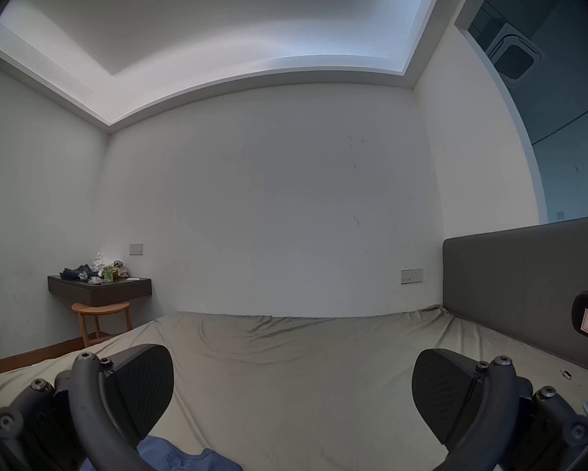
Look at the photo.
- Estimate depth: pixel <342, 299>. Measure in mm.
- 1349 mm
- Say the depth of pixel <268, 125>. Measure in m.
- 1.507 m
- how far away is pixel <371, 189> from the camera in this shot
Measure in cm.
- 139.5 cm
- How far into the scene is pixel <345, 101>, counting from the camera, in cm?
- 148.0 cm
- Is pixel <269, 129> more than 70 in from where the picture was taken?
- no
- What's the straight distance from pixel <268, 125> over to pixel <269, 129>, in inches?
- 1.3 in
